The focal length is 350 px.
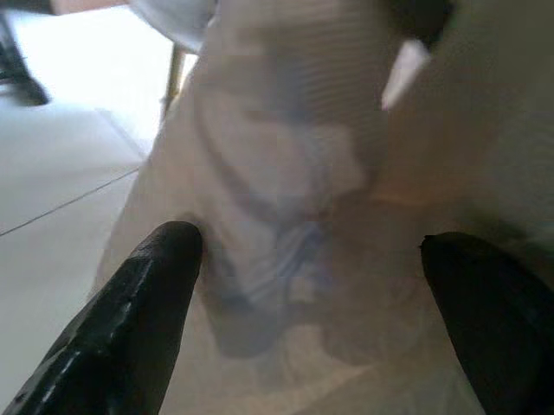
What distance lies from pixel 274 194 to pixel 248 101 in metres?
0.03

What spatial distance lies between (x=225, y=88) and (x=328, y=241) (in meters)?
0.05

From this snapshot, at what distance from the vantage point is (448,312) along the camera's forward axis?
0.09 metres

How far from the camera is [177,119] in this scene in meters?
0.10

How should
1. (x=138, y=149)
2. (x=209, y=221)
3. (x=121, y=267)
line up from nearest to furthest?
(x=121, y=267) < (x=209, y=221) < (x=138, y=149)

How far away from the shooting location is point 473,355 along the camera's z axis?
78mm

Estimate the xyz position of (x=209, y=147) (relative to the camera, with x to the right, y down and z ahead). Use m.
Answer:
(-0.019, -0.017, 0.097)

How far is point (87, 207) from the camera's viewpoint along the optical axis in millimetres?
800

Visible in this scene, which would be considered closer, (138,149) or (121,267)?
(121,267)

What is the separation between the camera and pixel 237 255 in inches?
4.05

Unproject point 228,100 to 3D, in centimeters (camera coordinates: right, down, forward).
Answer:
(-1.3, -2.7, 9.0)

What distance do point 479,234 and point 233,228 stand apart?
69 millimetres

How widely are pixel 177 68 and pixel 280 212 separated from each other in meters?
0.78

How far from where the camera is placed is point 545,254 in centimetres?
8.3

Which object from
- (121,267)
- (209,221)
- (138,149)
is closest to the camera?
(121,267)

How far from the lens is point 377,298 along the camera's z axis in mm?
113

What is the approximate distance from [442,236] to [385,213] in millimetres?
17

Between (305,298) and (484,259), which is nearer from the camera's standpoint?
(484,259)

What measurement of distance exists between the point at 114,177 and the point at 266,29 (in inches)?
33.94

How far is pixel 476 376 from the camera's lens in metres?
0.08

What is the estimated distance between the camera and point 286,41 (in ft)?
0.26

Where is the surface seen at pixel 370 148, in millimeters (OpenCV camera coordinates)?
(24, -15, 89)

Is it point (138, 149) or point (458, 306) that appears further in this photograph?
point (138, 149)
